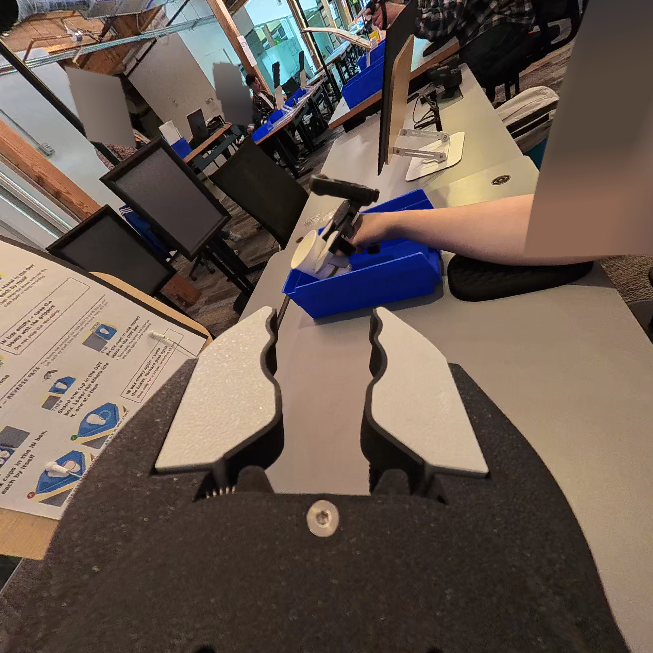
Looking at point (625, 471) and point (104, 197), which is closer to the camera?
point (625, 471)

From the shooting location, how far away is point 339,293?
1.743 feet

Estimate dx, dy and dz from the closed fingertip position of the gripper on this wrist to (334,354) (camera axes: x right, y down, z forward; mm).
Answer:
(16, 60, 377)

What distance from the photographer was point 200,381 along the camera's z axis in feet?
0.272

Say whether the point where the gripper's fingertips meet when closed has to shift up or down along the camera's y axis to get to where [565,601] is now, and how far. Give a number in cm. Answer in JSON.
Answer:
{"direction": "down", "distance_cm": 5.2}

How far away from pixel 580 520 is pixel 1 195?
17.677ft

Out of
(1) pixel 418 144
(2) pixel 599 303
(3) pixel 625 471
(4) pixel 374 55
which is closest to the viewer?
(3) pixel 625 471

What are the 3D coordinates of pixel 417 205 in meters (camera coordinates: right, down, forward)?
(0.190, -0.251, 0.569)

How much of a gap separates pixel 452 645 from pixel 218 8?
7081 millimetres

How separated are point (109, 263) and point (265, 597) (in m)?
1.210

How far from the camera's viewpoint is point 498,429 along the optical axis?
0.071 meters

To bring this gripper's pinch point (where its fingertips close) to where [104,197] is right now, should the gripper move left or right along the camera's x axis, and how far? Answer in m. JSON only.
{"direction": "left", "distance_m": 3.326}

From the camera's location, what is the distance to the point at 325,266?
0.543m

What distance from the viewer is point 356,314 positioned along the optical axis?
0.562 metres

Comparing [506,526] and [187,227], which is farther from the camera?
[187,227]

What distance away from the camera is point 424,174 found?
2.807 feet

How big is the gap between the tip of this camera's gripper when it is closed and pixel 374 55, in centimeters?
236.4

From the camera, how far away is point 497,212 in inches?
15.96

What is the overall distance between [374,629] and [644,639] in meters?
0.321

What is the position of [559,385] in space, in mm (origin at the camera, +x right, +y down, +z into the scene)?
(267, 68, 313)

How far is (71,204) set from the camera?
2324 mm

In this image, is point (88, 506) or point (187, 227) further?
point (187, 227)

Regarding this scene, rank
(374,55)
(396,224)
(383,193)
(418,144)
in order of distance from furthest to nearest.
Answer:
(374,55), (418,144), (383,193), (396,224)

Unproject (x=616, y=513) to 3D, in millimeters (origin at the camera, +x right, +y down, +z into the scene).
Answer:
(249, 160, 235)

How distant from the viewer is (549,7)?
1448 millimetres

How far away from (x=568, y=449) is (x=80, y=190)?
11.256 feet

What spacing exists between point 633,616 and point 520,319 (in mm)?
292
